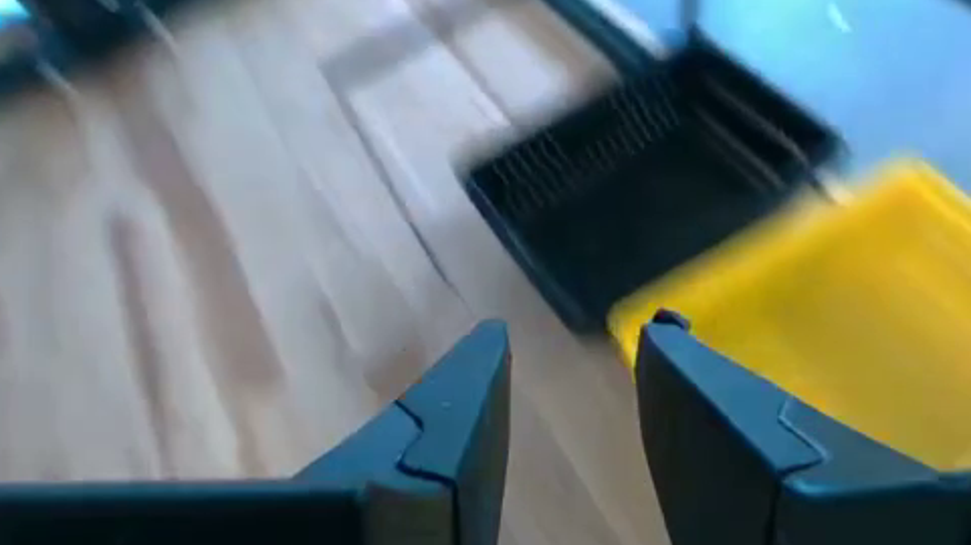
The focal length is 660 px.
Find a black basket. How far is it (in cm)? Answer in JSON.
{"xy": [620, 190], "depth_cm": 37.9}
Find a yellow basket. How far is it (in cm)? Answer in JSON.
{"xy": [877, 299], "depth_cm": 31.5}
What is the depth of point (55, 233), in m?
0.509
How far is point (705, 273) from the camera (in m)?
0.269
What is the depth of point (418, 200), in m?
0.464
